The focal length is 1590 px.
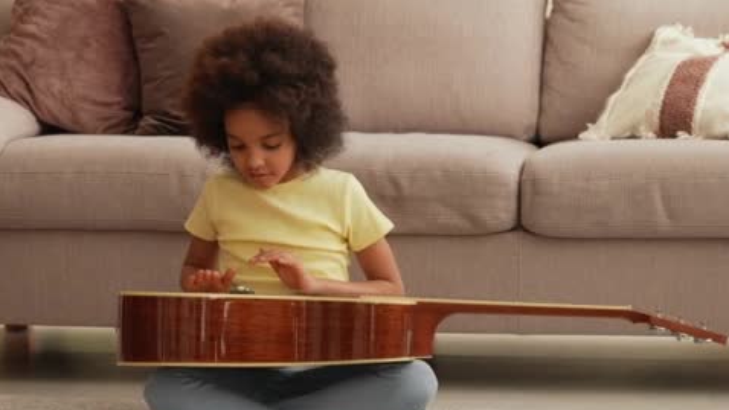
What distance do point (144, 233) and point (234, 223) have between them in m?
0.81

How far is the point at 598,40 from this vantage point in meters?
3.98

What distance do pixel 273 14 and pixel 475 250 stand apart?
3.13ft

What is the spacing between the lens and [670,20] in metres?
3.94

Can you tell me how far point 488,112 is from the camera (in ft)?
13.0

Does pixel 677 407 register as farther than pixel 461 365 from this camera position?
No

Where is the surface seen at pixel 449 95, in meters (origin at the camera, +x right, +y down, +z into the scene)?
(0.21, -0.27, 3.95)

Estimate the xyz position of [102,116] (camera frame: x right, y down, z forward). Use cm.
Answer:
(-63, -21, 382)

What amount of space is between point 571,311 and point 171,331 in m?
0.58

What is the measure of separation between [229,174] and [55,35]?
55.2 inches

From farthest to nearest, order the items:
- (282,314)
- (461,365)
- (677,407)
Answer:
(461,365) → (677,407) → (282,314)

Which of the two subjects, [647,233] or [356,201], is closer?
[356,201]

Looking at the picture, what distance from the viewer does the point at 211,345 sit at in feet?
7.57

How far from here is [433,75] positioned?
397 centimetres

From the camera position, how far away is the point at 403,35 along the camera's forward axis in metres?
4.00

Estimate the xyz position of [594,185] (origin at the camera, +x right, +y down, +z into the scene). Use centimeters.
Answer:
(46, -4, 322)

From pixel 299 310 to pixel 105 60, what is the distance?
178cm

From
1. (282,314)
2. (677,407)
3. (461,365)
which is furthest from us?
(461,365)

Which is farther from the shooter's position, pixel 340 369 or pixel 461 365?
pixel 461 365

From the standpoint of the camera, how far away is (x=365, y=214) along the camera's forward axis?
256 cm

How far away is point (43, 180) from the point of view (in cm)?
330

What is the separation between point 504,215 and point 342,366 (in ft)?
2.63

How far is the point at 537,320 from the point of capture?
10.7ft
